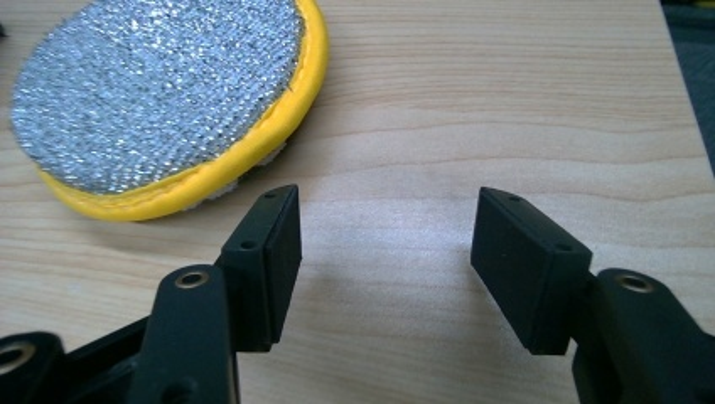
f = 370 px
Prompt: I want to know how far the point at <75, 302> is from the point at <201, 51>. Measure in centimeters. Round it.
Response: 10

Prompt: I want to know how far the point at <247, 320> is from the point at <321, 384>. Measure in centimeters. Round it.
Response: 5

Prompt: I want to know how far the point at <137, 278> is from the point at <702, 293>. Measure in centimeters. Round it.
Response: 18

